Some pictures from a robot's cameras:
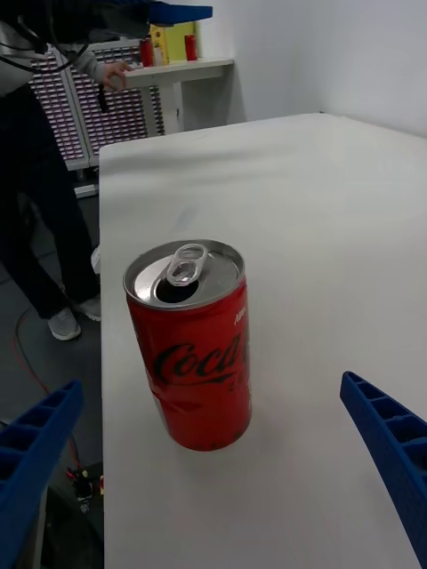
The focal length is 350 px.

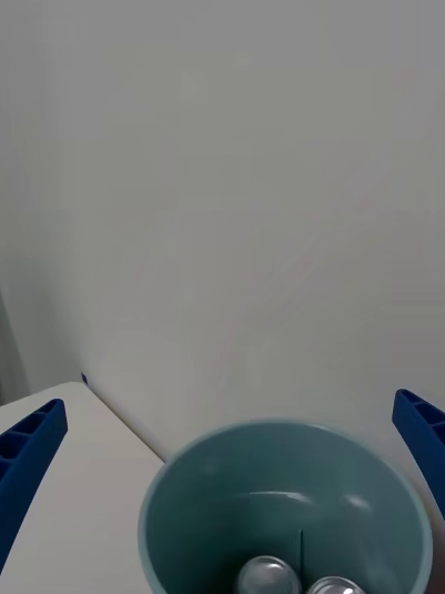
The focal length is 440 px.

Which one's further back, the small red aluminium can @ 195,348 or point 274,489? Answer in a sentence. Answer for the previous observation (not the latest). Point 274,489 is deeper.
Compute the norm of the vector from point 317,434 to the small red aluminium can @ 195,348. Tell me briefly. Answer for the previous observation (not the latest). Somewhere around 9.9 centimetres.
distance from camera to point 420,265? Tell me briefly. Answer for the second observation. Depth: 25.6 centimetres.
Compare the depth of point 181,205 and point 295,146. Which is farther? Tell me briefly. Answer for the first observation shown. Probably point 295,146.
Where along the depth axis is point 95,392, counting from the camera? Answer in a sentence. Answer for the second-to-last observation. I'd say 123.6 centimetres.
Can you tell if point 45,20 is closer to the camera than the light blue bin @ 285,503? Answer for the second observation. Nope
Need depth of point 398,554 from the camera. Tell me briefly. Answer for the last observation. Roughly 26.8 centimetres from the viewpoint.
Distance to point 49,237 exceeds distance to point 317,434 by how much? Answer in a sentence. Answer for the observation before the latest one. It's 215.2 centimetres farther away.
